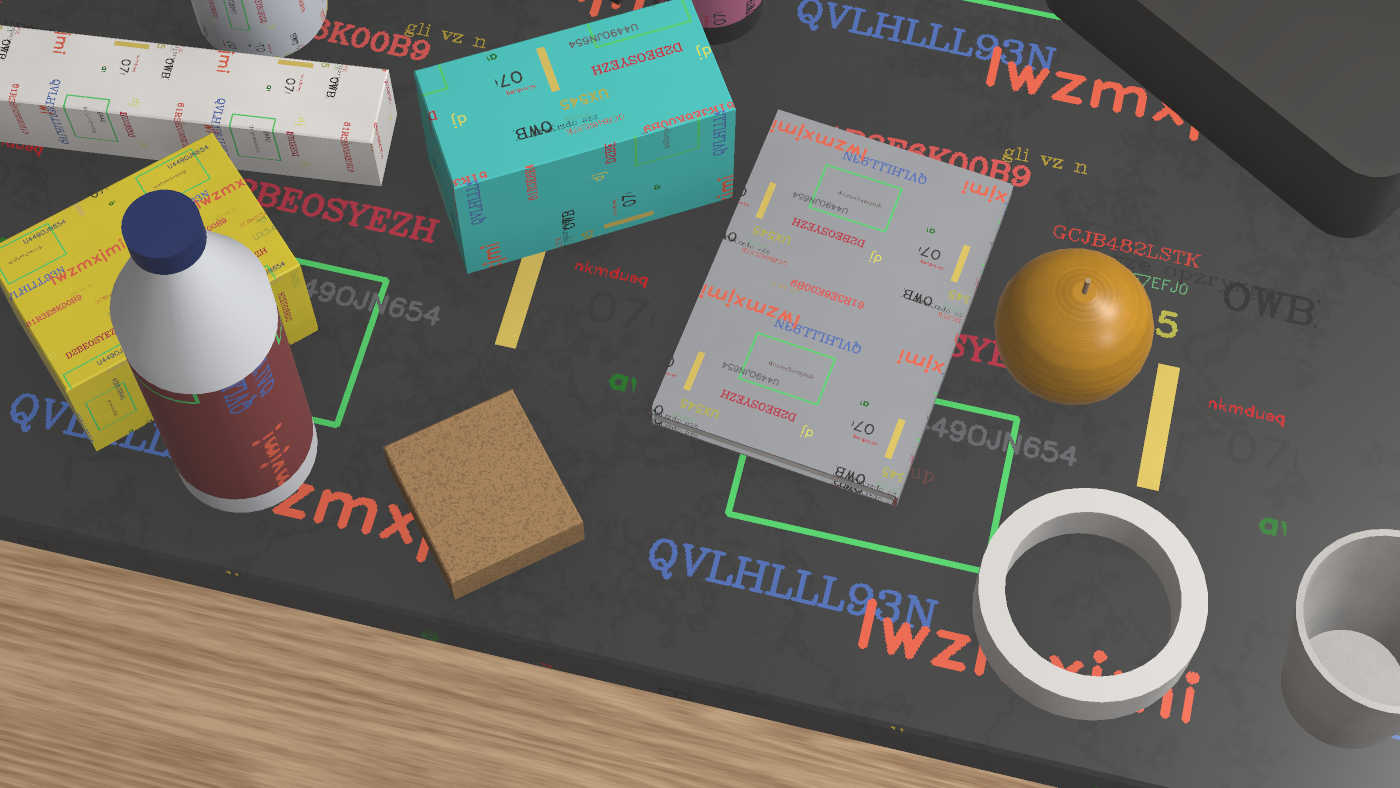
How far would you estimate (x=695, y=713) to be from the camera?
204.1 centimetres

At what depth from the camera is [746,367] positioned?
43.65 inches

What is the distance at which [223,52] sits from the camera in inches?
45.19

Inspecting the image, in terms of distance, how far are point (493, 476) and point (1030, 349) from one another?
24.3 cm

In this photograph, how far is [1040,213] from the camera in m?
1.16

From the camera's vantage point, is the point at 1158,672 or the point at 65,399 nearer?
the point at 1158,672

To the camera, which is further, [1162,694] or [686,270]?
[686,270]

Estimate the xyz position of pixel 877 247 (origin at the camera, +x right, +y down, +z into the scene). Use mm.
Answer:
(83, -68, 1137)

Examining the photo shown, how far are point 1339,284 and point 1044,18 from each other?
19.8cm

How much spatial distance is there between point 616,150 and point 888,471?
0.19 m

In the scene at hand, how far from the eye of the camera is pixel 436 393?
1.11m

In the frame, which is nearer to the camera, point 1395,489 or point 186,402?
point 186,402

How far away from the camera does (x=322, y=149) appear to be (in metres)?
1.14

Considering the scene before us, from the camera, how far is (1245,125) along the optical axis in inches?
45.10

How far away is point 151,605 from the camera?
6.825 ft

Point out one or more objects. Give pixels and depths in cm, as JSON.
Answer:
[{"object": "box", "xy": [484, 493], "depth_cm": 107.0}]

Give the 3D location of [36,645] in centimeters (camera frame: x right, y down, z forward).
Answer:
(-56.3, 21.3, 206.4)

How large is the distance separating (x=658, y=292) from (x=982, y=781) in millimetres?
986
